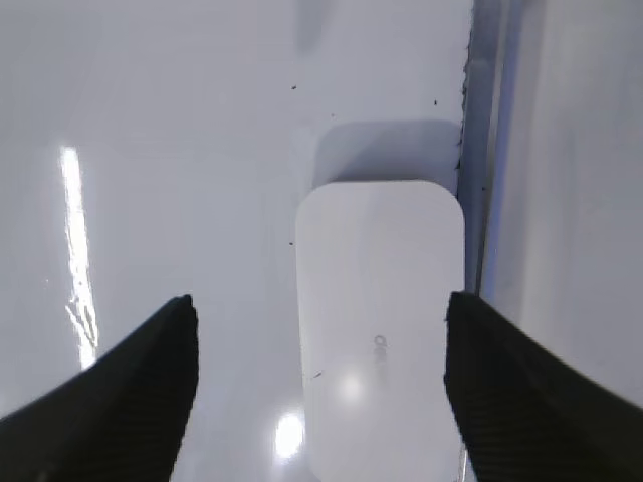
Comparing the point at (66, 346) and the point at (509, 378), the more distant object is the point at (66, 346).
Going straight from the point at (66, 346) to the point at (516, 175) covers 9 inches.
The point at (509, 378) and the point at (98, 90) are 8 inches apart.
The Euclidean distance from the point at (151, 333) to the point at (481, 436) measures 3 inches.
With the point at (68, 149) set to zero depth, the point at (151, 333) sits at -5 inches.
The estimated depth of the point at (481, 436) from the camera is 4 inches.
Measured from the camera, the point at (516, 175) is 8 inches away.
